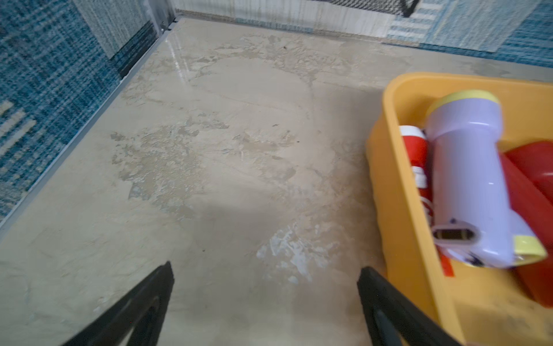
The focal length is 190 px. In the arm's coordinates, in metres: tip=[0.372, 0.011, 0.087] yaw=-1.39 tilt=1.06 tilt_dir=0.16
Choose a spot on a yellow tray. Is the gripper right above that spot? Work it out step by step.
Yellow tray: at (479, 304)
Spot straight below the gripper: (265, 289)
Gap right in the picture ≈ 0.165 m
Gap up in the picture ≈ -0.010 m
Picture right, in the arm's axes = (cos(yaw), sin(yaw)) = (cos(-1.39), sin(-1.39)) = (0.180, -0.984)
Picture up, in the arm's axes = (-sin(yaw), cos(yaw)) = (0.984, 0.180)
Move = gap right × picture right + gap up × picture up = 0.165 × (0.180, -0.984) + (-0.010) × (0.984, 0.180) = (0.020, -0.164) m
New position = tip + move = (0.372, 0.011) + (0.020, -0.164) = (0.392, -0.153) m
Distance to move = √(0.020² + (-0.164)²) = 0.165 m
Lined up (within 0.02 m)? 0.165 ≥ 0.02, so no
